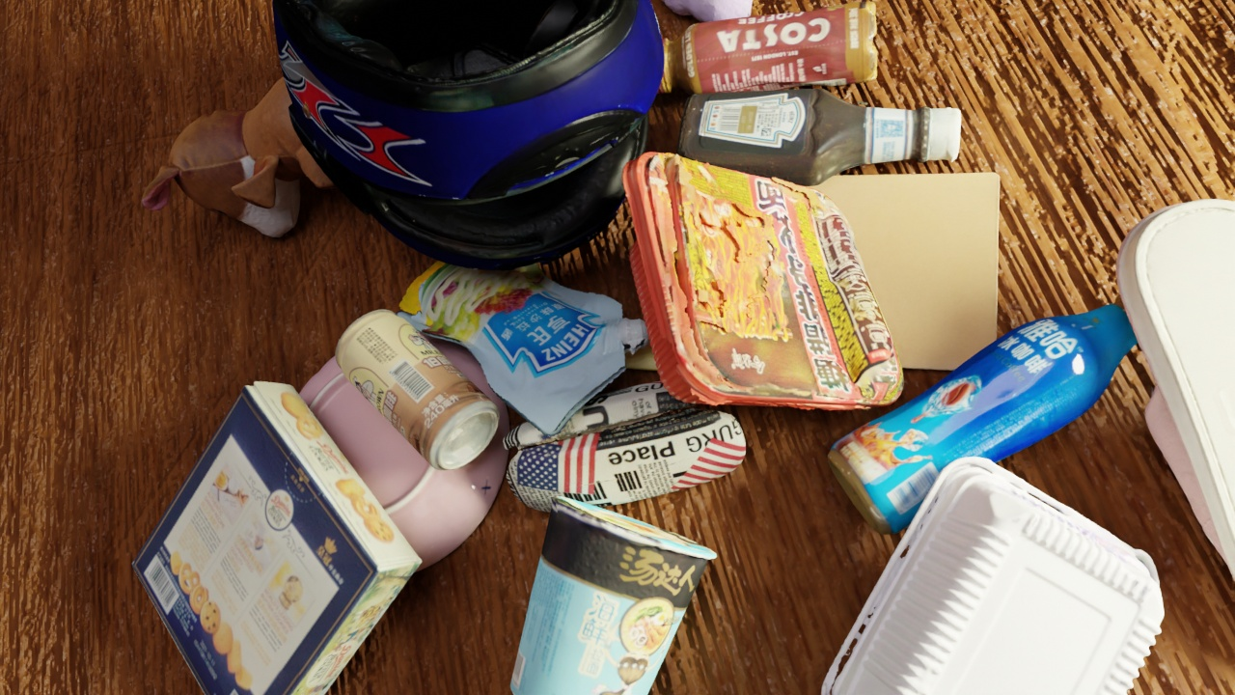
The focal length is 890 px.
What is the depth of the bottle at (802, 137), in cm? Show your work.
Opposite edges: (679, 137), (959, 137)
Real span ~ 20.3 cm
Span in pixels = 959 - 679 = 280 px
Depth = focal length * real span / span in pixels = 890 * 20.3 / 280 = 64.5 cm
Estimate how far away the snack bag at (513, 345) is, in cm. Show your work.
Opposite edges: (438, 262), (596, 395)
Real span ~ 14.8 cm
Span in pixels = sqrt((596 - 438)**2 + (395 - 262)**2) = 207 px
Depth = focal length * real span / span in pixels = 890 * 14.8 / 207 = 63.6 cm
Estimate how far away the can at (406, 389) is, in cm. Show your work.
Opposite edges: (352, 323), (482, 453)
Real span ~ 12.6 cm
Span in pixels = sqrt((482 - 352)**2 + (453 - 323)**2) = 184 px
Depth = focal length * real span / span in pixels = 890 * 12.6 / 184 = 60.9 cm
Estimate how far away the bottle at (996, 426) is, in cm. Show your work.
Opposite edges: (849, 498), (1129, 320)
Real span ~ 20.0 cm
Span in pixels = sqrt((1129 - 849)**2 + (498 - 320)**2) = 332 px
Depth = focal length * real span / span in pixels = 890 * 20.0 / 332 = 53.6 cm
